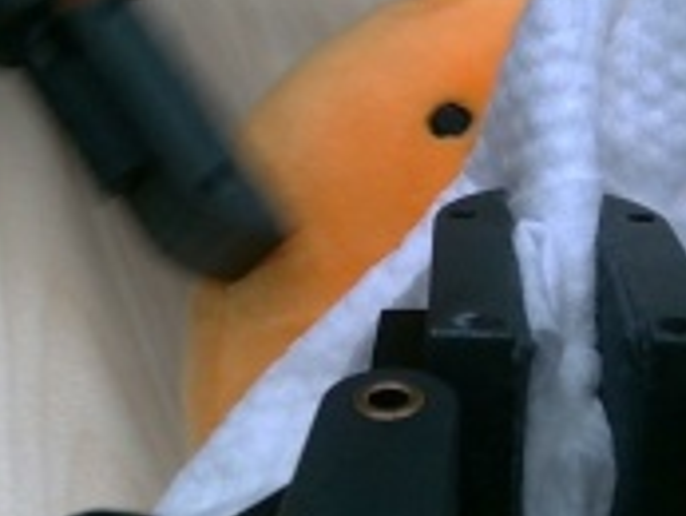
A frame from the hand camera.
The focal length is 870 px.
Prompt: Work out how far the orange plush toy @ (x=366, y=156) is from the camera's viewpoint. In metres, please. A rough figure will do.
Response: about 0.11 meters

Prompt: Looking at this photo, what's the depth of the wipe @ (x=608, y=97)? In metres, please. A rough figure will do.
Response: about 0.10 meters

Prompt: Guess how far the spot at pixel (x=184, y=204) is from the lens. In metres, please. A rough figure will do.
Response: about 0.12 meters

